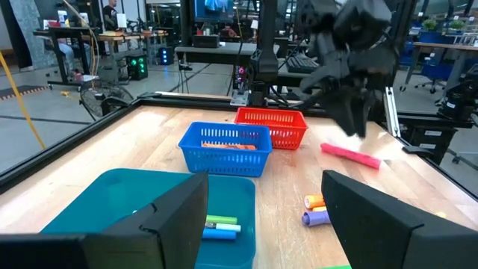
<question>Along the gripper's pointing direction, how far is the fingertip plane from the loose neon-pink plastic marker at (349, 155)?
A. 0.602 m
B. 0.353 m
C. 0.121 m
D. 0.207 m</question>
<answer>B</answer>
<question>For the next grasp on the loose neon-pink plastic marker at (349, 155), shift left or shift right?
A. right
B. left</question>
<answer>A</answer>
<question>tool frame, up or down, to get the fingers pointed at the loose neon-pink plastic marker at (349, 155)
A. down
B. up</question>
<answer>A</answer>
